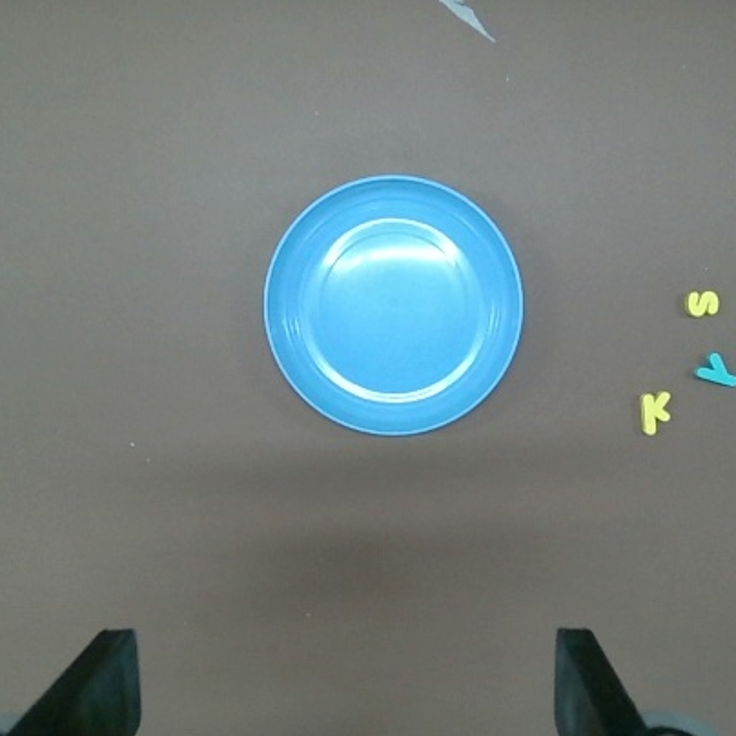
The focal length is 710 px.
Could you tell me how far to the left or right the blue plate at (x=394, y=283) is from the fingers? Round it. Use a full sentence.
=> In the left-right direction, the blue plate at (x=394, y=283) is displaced from the claw by 1 cm right.
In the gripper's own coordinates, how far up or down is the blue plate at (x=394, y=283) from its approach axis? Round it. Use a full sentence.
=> In the gripper frame, the blue plate at (x=394, y=283)'s up/down displacement from the approach line is 10 cm up.
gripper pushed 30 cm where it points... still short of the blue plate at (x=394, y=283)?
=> yes
